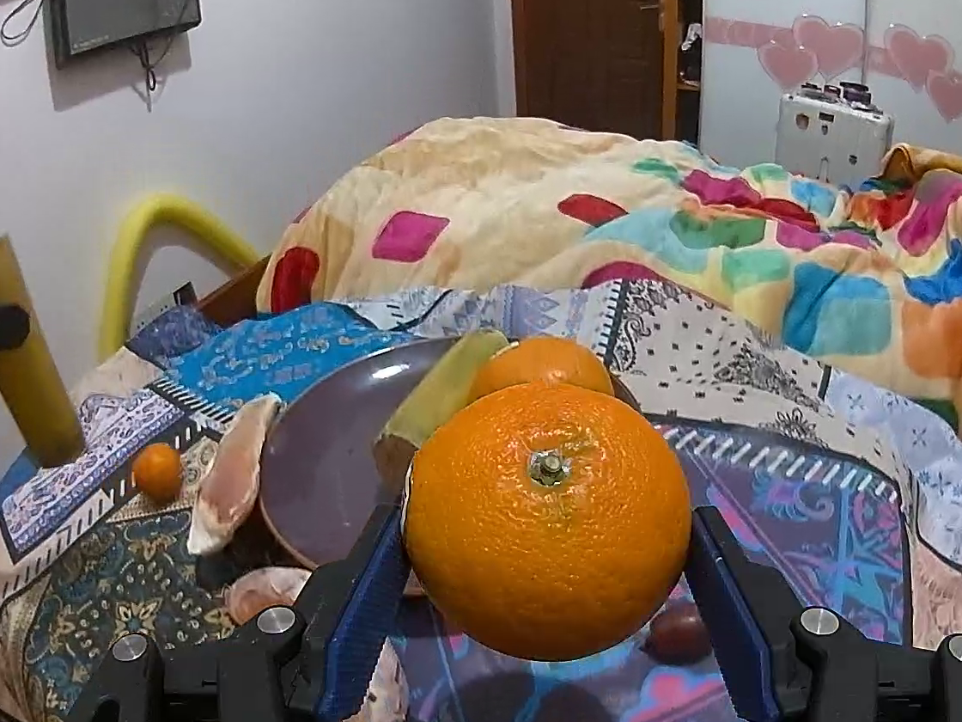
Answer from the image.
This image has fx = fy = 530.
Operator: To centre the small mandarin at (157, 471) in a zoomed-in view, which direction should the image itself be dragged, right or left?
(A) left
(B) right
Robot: (B)
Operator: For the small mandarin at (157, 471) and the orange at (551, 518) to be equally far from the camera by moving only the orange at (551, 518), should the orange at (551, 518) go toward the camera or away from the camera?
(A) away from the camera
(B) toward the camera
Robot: (A)
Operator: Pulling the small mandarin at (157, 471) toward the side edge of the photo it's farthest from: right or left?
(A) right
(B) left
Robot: (A)
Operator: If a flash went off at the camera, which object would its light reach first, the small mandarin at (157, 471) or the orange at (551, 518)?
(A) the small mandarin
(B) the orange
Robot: (B)
